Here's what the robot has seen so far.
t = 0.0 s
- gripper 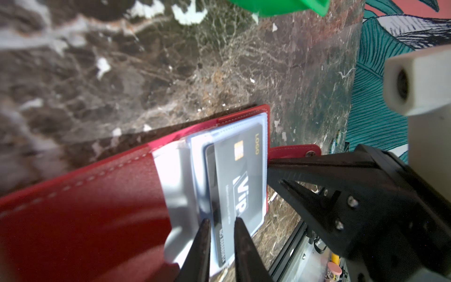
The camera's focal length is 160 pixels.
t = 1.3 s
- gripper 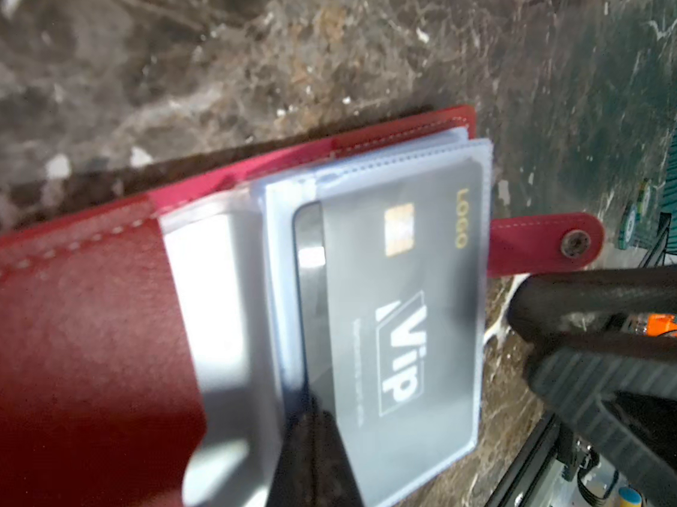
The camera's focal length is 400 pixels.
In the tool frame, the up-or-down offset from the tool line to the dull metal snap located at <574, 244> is 0.9 centimeters up.
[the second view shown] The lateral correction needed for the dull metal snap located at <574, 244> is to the right.
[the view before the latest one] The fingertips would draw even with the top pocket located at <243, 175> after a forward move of 2.7 centimeters.
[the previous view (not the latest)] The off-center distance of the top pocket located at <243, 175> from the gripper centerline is 1.7 centimeters to the right.
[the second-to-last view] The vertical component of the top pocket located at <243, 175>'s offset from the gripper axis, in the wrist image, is 1.4 centimeters up.
